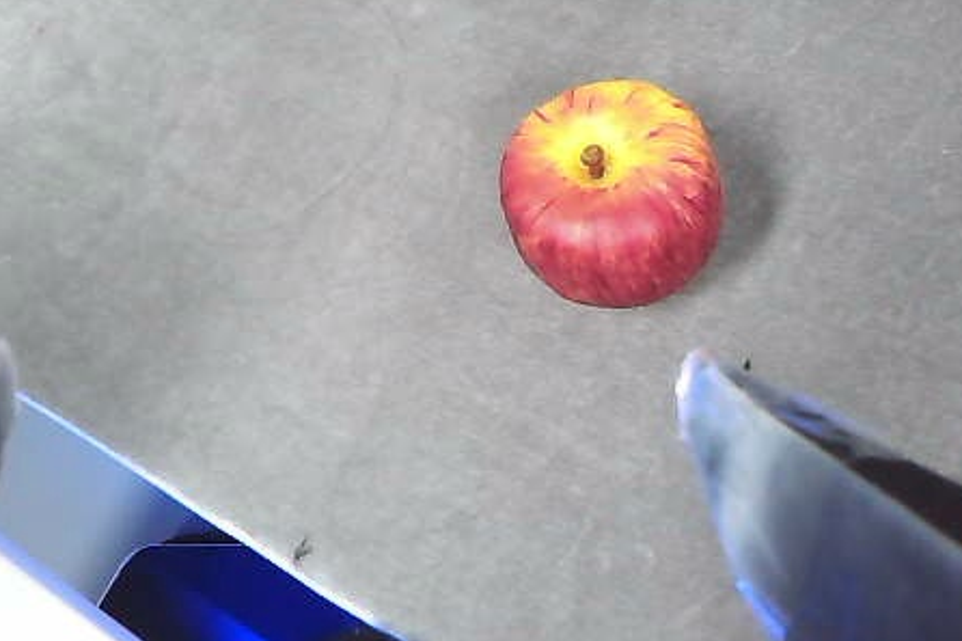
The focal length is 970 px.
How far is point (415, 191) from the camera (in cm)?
38.8
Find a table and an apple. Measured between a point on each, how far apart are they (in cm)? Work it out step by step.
Table: at (188, 108), depth ≈ 43.4 cm
Apple: at (611, 191), depth ≈ 29.8 cm
Offset across the image ≈ 15.7 cm
Depth offset = 43.4 - 29.8 = 13.6 cm
Straight-line distance = sqrt(offset across the image^2 + depth offset^2) = sqrt(15.7^2 + 13.6^2) = 20.8 cm
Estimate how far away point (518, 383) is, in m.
0.346
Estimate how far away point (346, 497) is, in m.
0.347
